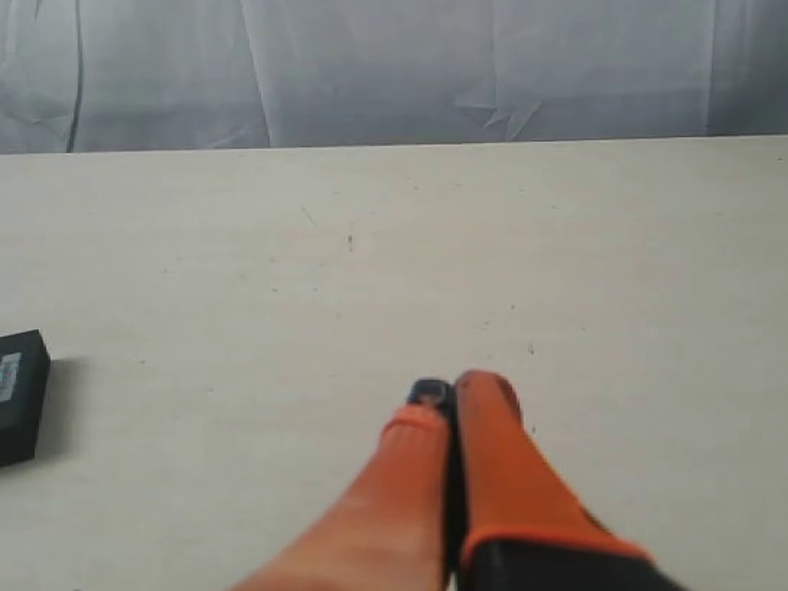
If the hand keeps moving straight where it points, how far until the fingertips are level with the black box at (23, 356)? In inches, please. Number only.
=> 9.8
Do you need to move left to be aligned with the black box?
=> yes
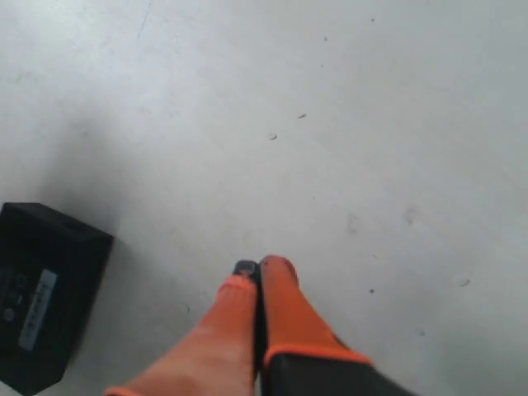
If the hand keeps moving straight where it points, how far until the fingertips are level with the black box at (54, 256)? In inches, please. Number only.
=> 3.1
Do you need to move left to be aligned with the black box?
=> yes
